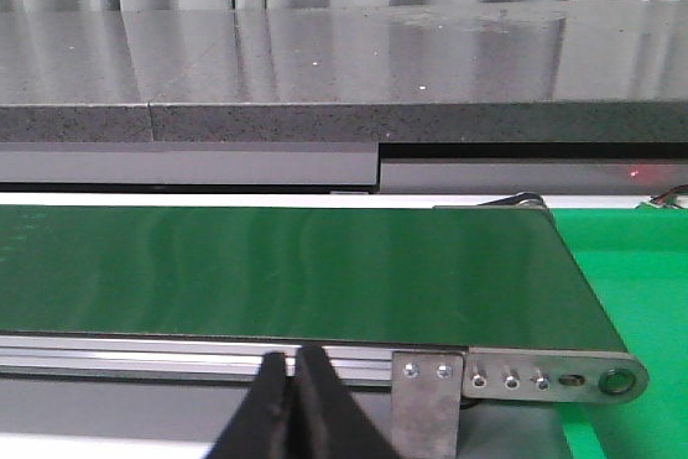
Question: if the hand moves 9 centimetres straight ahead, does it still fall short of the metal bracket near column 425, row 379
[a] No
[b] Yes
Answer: b

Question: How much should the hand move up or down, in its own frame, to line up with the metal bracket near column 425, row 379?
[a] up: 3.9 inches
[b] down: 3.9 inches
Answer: b

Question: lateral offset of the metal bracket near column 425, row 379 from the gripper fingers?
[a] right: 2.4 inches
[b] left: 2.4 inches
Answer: a

